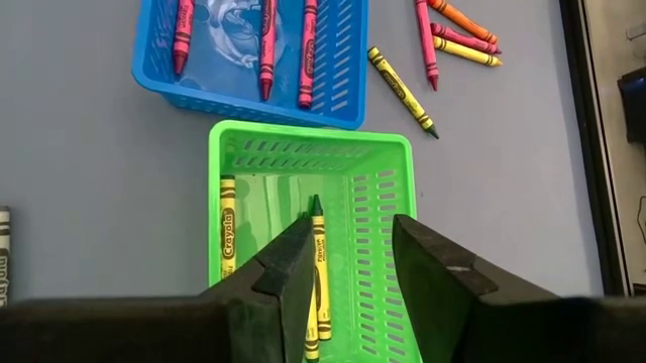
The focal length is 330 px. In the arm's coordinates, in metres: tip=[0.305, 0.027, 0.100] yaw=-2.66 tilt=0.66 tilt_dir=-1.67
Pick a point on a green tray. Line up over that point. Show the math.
Green tray: pixel (290, 162)
Spot straight below the gripper: (272, 237)
Offset right in the picture ≈ 0.006 m
Offset up in the picture ≈ 0.044 m
Picture right, in the arm's axes = (cos(yaw), sin(yaw)) = (cos(-2.66), sin(-2.66)) = (-0.886, -0.463)
Picture up, in the arm's axes = (-sin(yaw), cos(yaw)) = (0.463, -0.886)
Move = offset right × picture right + offset up × picture up = 0.006 × (-0.886, -0.463) + 0.044 × (0.463, -0.886) = (0.015, -0.042) m
New position = tip + move = (0.305, 0.027) + (0.015, -0.042) = (0.320, -0.015) m
Distance to move = √(0.015² + (-0.042)²) = 0.045 m
Lined up before the move (within 0.02 m)? 0.045 ≥ 0.02, so no
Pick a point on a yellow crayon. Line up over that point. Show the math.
Yellow crayon: pixel (442, 44)
Spot straight below the gripper: (272, 237)
Offset right in the picture ≈ 0.147 m
Offset up in the picture ≈ 0.165 m
Picture right, in the arm's axes = (cos(yaw), sin(yaw)) = (cos(-2.66), sin(-2.66)) = (-0.886, -0.463)
Picture up, in the arm's axes = (-sin(yaw), cos(yaw)) = (0.463, -0.886)
Move = offset right × picture right + offset up × picture up = 0.147 × (-0.886, -0.463) + 0.165 × (0.463, -0.886) = (-0.054, -0.214) m
New position = tip + move = (0.305, 0.027) + (-0.054, -0.214) = (0.251, -0.187) m
Distance to move = √((-0.054)² + (-0.214)²) = 0.221 m
Lined up before the move (within 0.02 m)? 0.221 ≥ 0.02, so no
